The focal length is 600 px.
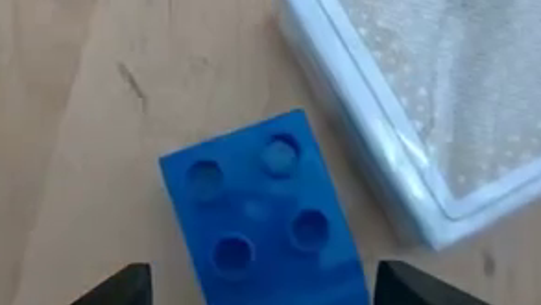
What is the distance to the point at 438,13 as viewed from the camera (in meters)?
0.13

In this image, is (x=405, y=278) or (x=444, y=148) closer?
(x=405, y=278)

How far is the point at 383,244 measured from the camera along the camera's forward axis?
13.9 centimetres

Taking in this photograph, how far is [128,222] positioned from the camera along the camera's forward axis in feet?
0.45

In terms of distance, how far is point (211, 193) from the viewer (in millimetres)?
120

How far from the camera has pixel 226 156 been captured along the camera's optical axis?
12.2 cm

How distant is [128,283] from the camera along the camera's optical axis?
9.1cm

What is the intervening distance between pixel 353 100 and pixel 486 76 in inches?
1.10

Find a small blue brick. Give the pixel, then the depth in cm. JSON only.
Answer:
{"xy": [268, 233], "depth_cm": 11.8}

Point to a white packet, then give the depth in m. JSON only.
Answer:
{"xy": [534, 32], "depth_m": 0.132}

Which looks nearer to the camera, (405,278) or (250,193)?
(405,278)

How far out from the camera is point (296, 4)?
129 millimetres

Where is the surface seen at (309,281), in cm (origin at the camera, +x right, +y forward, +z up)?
(0.7, 11.7, -2.5)

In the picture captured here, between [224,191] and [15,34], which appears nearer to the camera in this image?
[224,191]

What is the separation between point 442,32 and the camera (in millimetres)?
130

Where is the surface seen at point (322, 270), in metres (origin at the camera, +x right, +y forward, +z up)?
(0.010, 0.117, -0.023)

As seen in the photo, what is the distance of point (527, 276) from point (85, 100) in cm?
11.0

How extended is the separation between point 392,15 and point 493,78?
24 millimetres

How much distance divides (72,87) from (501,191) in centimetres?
9.8
